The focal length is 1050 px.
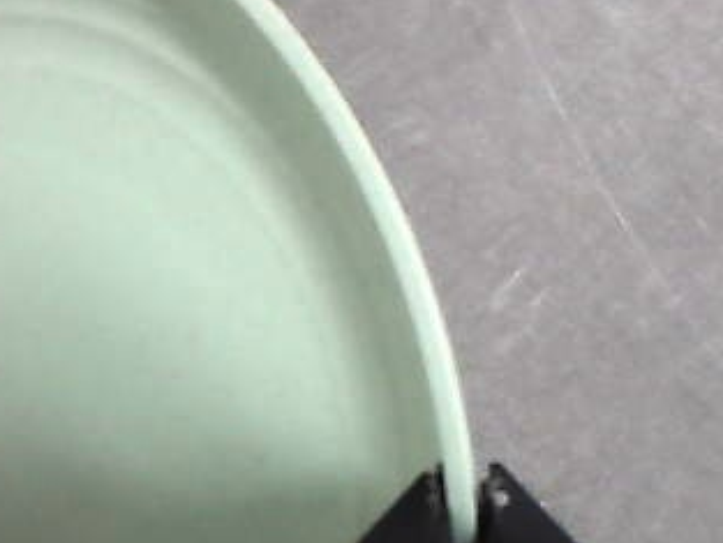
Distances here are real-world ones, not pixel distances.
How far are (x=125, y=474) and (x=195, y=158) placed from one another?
50mm

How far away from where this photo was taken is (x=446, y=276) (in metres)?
0.330

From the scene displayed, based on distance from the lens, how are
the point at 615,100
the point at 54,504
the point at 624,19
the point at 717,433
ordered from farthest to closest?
the point at 624,19, the point at 615,100, the point at 717,433, the point at 54,504

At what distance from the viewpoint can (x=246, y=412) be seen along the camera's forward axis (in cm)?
15.7

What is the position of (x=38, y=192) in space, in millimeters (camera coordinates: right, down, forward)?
(-49, -12, 166)

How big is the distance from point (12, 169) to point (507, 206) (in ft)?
0.681

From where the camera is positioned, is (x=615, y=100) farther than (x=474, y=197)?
Yes

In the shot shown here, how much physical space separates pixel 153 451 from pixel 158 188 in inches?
1.57

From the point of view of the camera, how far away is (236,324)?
0.512 ft

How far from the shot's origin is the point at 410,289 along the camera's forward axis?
13.2 cm

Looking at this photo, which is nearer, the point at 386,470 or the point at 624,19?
the point at 386,470

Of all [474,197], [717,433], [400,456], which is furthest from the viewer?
[474,197]

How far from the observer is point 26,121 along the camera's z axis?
6.53 inches

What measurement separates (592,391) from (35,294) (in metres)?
0.180

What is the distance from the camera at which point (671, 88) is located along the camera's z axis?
0.386m

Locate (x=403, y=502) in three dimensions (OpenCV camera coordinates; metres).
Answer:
(0.005, 0.026, 0.118)

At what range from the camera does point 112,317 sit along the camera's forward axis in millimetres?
164

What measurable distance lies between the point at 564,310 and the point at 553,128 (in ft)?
0.271

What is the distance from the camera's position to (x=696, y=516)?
0.275 metres

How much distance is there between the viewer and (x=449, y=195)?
35.2 centimetres

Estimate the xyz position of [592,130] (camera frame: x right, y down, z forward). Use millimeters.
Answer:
(83, -51, 371)

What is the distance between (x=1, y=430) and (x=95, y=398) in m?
0.018
